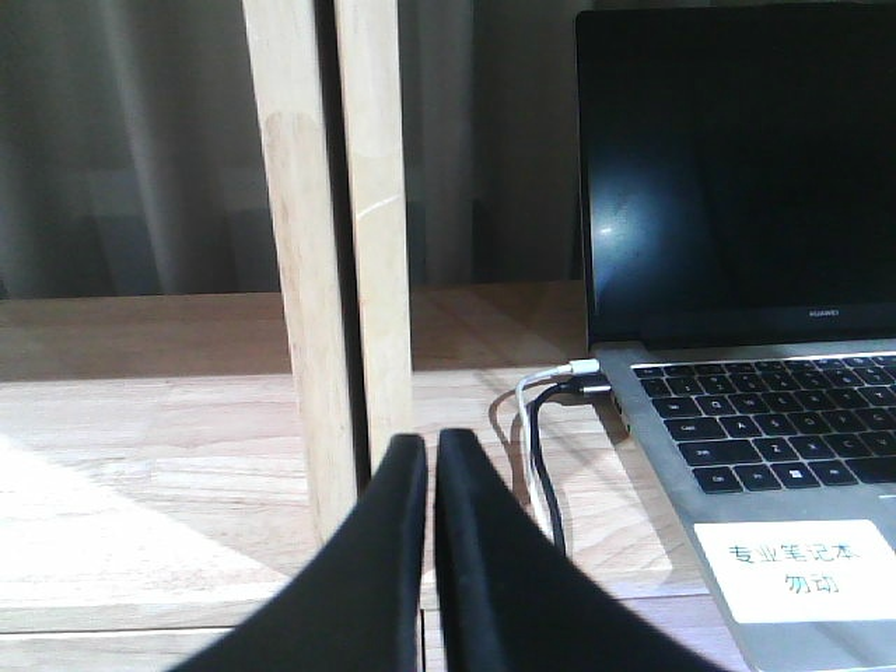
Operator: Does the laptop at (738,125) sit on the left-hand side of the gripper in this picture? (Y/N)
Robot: N
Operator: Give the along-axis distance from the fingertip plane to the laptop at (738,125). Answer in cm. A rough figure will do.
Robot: Approx. 35 centimeters.
